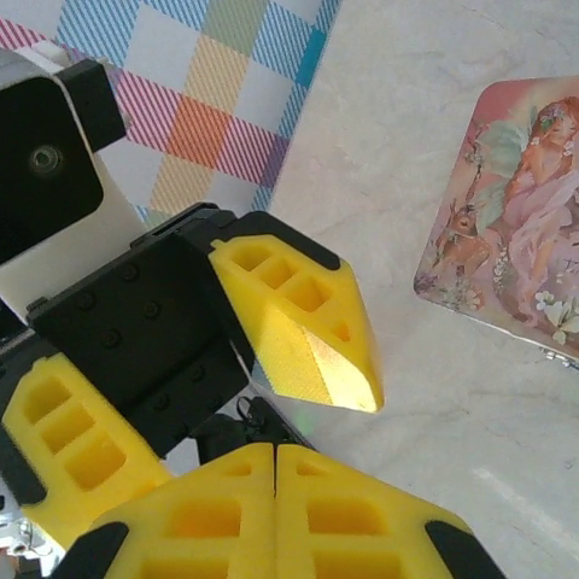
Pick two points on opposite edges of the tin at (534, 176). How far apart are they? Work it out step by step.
Real size: about 19.0 cm
Edge pixels: (534, 79), (534, 344)
Size in the image = 344 - 79 = 265 px
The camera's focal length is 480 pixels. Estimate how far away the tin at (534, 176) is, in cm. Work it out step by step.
Distance from the camera = focal length * real size / size in the image = 480 * 19.0 / 265 = 34.4 cm
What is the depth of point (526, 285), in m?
0.323
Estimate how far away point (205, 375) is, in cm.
17.1
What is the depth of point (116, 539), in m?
0.061
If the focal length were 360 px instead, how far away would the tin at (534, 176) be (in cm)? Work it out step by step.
Distance from the camera = focal length * real size / size in the image = 360 * 19.0 / 265 = 25.8 cm
